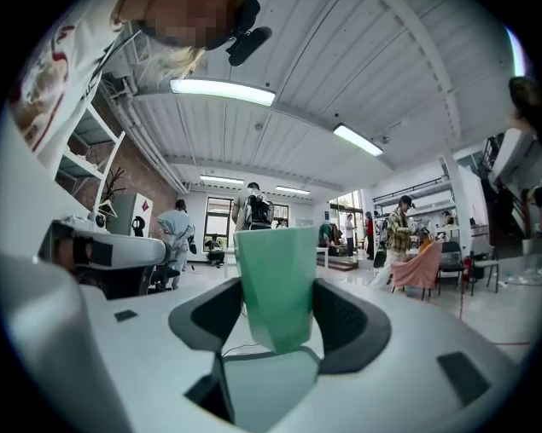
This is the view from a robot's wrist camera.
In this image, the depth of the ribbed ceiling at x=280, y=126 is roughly 205 centimetres.
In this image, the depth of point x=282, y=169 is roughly 351 centimetres.
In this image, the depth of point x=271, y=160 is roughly 313 centimetres.
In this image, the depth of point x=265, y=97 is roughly 118 centimetres.
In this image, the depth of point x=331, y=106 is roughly 149 centimetres.
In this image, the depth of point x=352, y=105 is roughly 139 centimetres.
